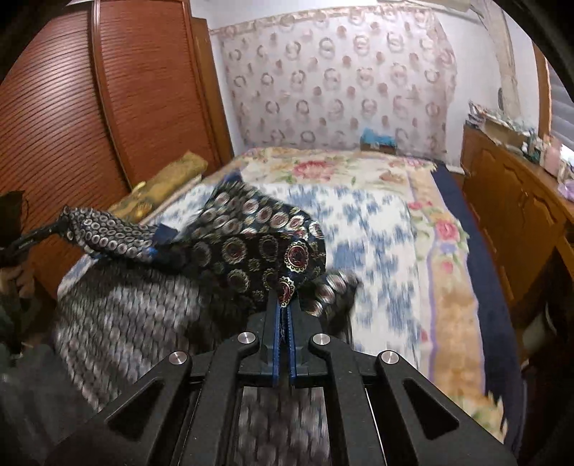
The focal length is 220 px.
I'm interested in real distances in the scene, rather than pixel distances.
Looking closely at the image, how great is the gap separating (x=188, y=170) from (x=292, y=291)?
541 mm

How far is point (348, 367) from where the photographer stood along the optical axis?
61 mm

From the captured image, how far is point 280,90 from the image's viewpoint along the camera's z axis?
5.972 ft

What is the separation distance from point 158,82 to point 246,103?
1328mm

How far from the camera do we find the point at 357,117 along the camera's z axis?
175.1 cm

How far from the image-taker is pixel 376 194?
0.403m

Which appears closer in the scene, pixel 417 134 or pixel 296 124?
pixel 417 134

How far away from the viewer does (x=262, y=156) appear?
4.873 ft

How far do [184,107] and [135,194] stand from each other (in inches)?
34.95

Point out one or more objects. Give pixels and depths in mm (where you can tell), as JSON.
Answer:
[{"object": "garment", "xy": [250, 247]}, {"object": "wooden wardrobe", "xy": [107, 107]}, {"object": "bed", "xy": [377, 222], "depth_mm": 335}]

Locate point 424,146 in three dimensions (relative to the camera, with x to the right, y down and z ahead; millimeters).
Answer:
(1334, -846, 1604)

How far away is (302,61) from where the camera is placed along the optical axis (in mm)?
1560

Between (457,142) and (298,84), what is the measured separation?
162.7 cm

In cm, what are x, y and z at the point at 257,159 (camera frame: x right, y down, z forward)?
(-15.9, -54.0, 144.7)

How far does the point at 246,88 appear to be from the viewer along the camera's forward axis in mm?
1900

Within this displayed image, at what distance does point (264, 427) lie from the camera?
13.5 cm

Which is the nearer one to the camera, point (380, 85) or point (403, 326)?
point (403, 326)

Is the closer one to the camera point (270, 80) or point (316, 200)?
point (316, 200)
